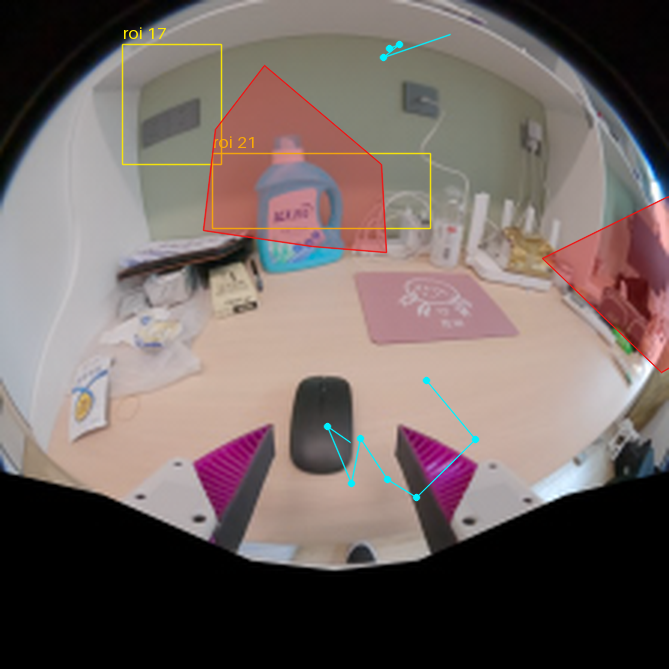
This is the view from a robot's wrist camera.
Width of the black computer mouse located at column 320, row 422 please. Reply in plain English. That'd be about 5.4 centimeters.
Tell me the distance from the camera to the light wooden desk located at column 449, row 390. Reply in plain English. It's 28.1 centimeters away.
